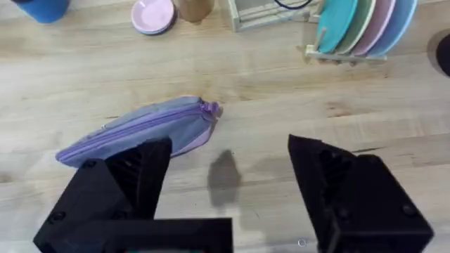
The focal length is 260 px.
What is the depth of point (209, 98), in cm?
43.5
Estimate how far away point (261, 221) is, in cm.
38.3
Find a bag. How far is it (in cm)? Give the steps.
Position in the image: (140, 130)
Edges: (55, 158), (220, 115)
Apparent span = √((220 - 55)² + (158 - 115)²) = 171 px
Physical span ≈ 24.0 cm
Distance from the camera = focal length × physical span / apparent span = 260 × 24.0 / 171 = 36.5 cm
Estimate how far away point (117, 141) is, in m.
0.341
